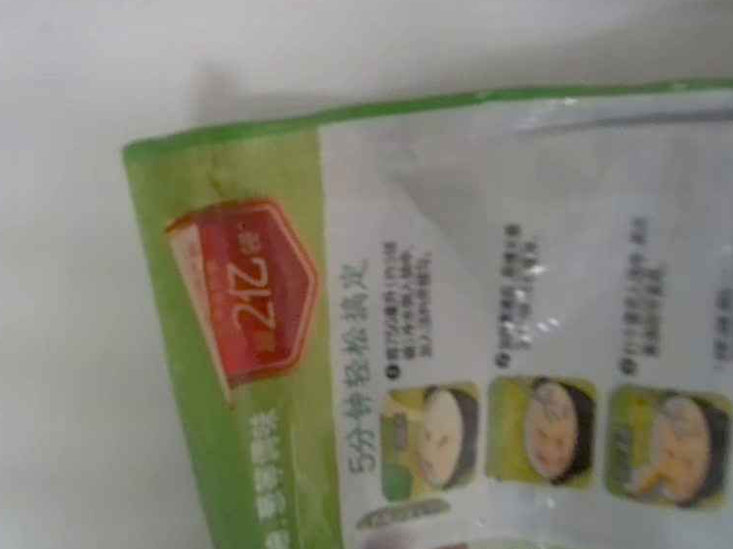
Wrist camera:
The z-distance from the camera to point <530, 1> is 9.4cm.
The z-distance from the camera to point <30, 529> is 9.2cm.
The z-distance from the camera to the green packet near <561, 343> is 10.2cm.
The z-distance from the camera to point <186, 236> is 8.5cm.
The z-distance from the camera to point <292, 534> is 9.1cm.
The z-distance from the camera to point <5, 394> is 8.7cm.
